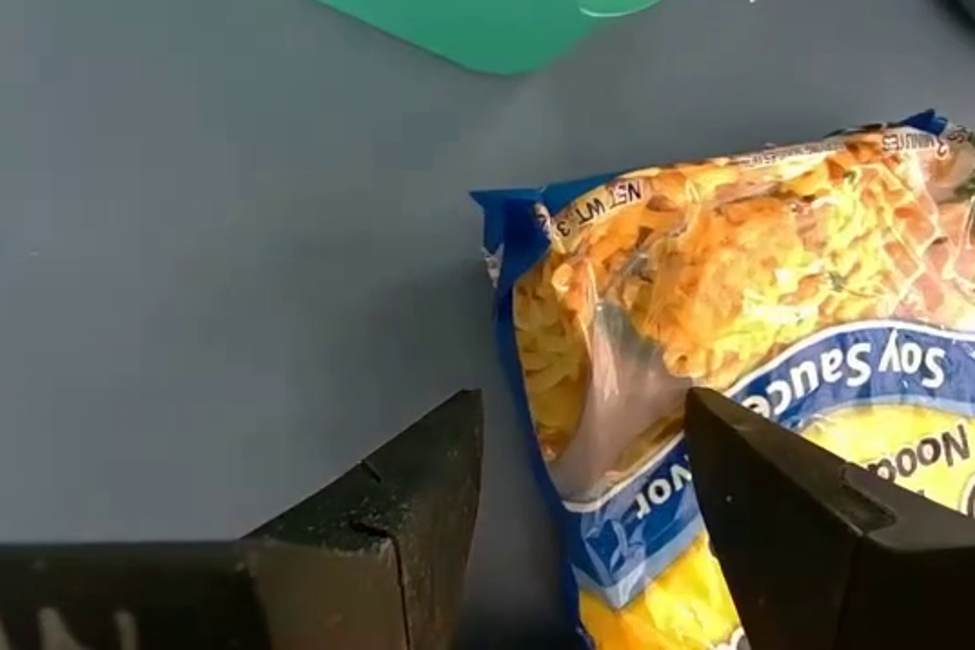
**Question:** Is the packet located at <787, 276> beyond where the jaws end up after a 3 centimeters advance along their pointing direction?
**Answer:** no

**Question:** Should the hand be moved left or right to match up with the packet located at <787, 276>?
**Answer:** right

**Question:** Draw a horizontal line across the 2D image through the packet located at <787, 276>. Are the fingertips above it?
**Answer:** no

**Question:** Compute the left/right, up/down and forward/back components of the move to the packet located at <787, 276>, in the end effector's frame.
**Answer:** 3.7 centimeters right, 2.3 centimeters up, 1.4 centimeters forward

